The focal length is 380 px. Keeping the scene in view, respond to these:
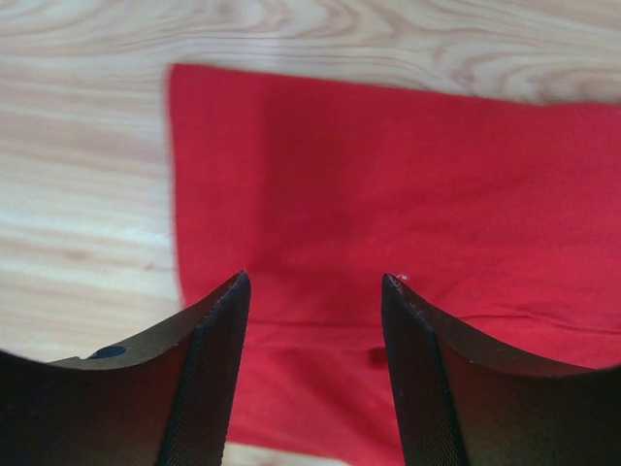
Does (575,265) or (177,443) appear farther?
(575,265)

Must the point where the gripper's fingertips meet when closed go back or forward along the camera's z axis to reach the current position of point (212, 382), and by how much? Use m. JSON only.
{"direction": "back", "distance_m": 0.051}

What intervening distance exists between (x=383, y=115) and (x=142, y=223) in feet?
0.424

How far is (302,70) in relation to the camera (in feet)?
0.543

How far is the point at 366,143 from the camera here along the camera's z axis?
0.572 feet

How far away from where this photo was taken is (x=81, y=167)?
0.181 metres

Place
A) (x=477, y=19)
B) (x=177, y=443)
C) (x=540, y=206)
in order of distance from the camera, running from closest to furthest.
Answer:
(x=177, y=443), (x=477, y=19), (x=540, y=206)

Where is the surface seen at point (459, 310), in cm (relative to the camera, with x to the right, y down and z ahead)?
(7.7, 4.0, 20.4)

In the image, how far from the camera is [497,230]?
18.8cm

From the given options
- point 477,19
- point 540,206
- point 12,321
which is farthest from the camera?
point 12,321

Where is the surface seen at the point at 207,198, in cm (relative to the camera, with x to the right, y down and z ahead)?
(-5.3, -1.8, 18.4)

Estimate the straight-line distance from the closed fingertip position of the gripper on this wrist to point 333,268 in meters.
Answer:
0.047

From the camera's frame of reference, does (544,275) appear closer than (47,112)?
No

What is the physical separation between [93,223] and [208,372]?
5.29 inches

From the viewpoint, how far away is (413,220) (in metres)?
0.187

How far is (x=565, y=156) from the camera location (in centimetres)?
17.7

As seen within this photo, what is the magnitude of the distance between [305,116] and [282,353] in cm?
12.7

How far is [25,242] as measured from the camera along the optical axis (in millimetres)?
194

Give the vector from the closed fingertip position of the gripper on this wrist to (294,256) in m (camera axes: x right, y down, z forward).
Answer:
(-0.010, -0.010, 0.044)

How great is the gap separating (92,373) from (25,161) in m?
0.181

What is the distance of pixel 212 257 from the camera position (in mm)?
193

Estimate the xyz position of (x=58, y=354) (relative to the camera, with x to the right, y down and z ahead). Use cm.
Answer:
(-15.1, 6.9, 21.8)

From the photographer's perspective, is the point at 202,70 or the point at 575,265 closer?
the point at 202,70

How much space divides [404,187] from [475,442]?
132mm

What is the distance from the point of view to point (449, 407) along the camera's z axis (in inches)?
2.91

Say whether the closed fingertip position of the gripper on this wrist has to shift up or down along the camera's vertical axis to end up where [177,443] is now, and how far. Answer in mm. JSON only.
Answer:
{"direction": "down", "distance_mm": 21}

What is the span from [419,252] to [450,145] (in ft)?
0.178
